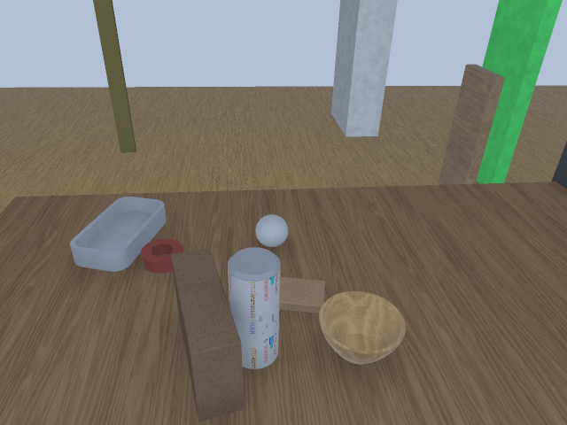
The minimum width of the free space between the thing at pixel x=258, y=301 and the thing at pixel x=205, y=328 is 0.4 centimeters.
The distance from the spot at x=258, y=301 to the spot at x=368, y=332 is 16.7 centimeters.
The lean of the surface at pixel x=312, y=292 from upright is 90°.
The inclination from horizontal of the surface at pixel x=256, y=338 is 90°.
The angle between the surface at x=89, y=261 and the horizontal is 90°.
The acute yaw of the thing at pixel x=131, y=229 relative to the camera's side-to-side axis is 78°.
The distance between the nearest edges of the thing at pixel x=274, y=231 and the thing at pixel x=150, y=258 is 11.2 centimeters.
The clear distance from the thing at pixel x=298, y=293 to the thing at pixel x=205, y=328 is 6.6 centimeters.
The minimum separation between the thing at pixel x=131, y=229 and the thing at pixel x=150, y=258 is 1.2 centimeters.
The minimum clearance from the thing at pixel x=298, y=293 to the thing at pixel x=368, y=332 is 3.2 centimeters.
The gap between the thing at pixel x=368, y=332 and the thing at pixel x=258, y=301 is 4.5 centimeters.
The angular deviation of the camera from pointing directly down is 59°.
